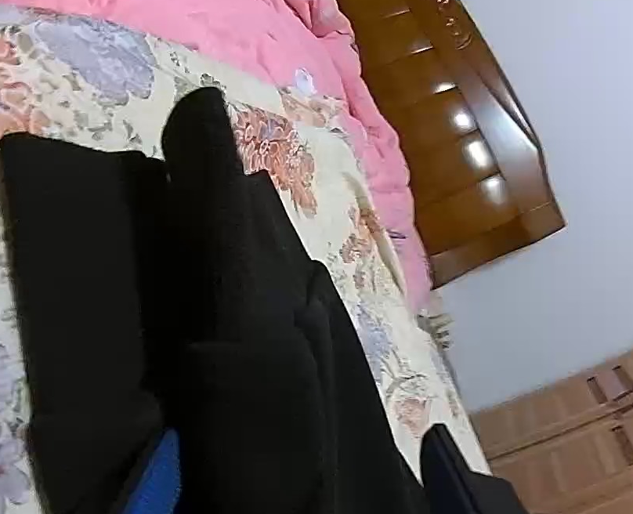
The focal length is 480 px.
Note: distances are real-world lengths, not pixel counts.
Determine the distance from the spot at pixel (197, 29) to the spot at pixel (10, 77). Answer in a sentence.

I get 15.5in.

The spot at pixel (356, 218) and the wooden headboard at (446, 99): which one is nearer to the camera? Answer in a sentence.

That's the spot at pixel (356, 218).

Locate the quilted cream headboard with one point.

There isn't a quilted cream headboard in this view.

